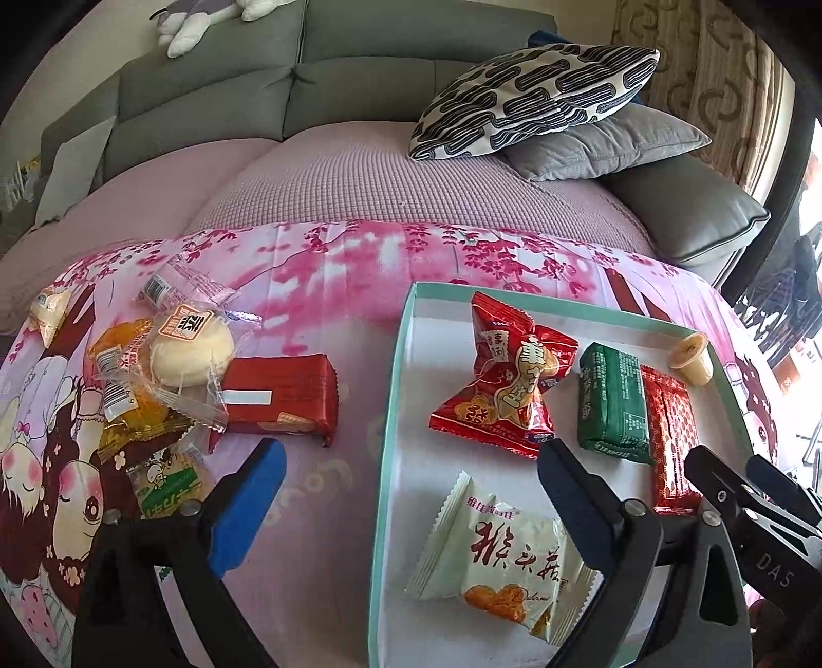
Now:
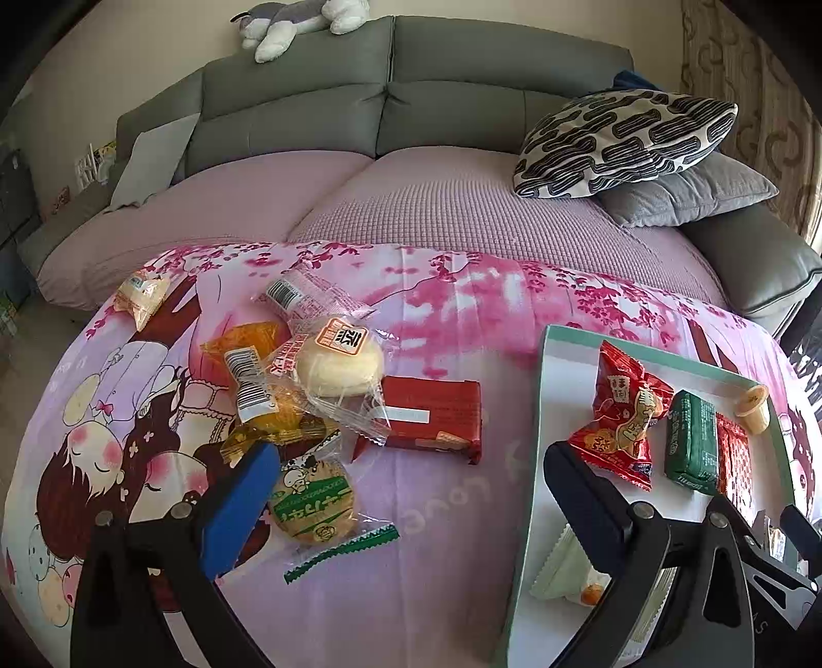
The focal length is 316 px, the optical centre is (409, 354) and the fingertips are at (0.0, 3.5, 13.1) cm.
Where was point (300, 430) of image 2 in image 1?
[163, 423]
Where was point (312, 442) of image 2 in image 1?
[175, 435]
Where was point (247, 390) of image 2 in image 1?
[110, 389]
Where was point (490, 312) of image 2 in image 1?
[360, 278]
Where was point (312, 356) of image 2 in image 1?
[153, 347]
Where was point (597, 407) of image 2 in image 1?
[478, 370]
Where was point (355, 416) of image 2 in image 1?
[195, 404]
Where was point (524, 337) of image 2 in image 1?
[395, 300]
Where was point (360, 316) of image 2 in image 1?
[221, 300]
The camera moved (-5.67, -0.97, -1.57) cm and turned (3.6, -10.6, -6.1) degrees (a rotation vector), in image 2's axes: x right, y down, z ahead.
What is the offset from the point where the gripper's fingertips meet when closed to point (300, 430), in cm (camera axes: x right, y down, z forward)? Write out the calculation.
Same point in image 1: (163, 423)
Lens distortion: too large to triangulate
Estimated depth ≈ 18.2 cm
Right of the camera ≈ -6.7 cm
Down from the camera ≈ 4.7 cm
From the fingertips = (right, down, depth) - fingertips = (-6.7, 4.7, 18.2) - (0.0, 3.5, 13.1) = (-6.7, 1.2, 5.1) cm
Is that point where the fingertips would close? no
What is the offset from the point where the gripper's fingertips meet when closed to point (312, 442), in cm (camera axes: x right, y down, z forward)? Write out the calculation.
Same point in image 1: (175, 435)
Lens distortion: too large to triangulate
Estimated depth ≈ 18.0 cm
Right of the camera ≈ -5.9 cm
Down from the camera ≈ 5.4 cm
From the fingertips = (right, down, depth) - fingertips = (-5.9, 5.4, 18.0) - (0.0, 3.5, 13.1) = (-5.9, 1.9, 4.9) cm
Is that point where the fingertips would close? no
